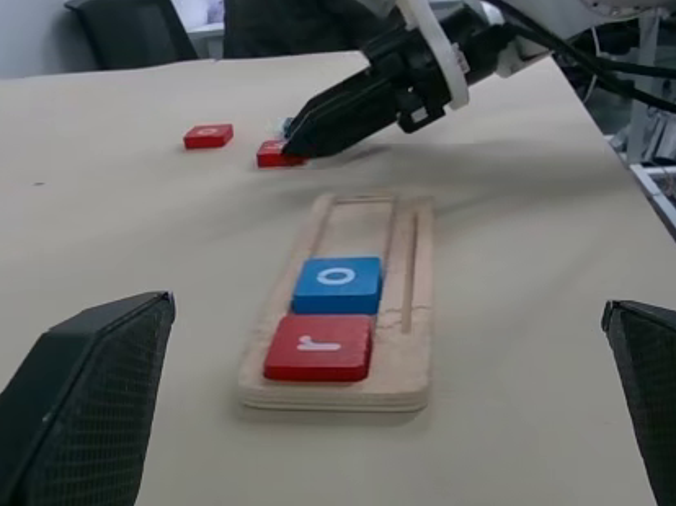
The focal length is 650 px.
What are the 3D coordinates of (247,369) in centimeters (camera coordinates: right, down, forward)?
(-2.7, 3.5, 19.1)

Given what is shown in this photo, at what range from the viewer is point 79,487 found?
65 millimetres

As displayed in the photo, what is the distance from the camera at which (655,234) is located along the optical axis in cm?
26.6

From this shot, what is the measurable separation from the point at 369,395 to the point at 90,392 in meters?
0.12

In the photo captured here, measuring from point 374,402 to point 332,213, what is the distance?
13.7cm

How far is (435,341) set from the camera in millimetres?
210

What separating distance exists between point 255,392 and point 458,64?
219mm

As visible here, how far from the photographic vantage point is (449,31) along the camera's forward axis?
1.108 ft

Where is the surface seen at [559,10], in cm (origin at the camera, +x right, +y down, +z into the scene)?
(11.2, -12.3, 32.6)

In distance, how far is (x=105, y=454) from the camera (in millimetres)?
71

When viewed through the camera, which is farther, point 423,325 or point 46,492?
point 423,325

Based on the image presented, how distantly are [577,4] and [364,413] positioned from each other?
0.25m

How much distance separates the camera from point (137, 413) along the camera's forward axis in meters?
0.08

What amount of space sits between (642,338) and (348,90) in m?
0.28

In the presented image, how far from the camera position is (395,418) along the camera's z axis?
0.581 feet

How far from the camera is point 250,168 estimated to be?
0.39 m

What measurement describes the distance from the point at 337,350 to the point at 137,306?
11.0cm

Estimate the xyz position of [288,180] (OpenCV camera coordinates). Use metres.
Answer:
(-0.027, -0.040, 0.359)

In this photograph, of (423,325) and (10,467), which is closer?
(10,467)

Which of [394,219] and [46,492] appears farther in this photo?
[394,219]

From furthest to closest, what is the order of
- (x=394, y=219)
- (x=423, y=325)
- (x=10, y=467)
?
1. (x=394, y=219)
2. (x=423, y=325)
3. (x=10, y=467)

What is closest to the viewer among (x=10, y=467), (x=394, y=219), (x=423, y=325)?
(x=10, y=467)

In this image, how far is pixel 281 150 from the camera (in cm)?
38.4
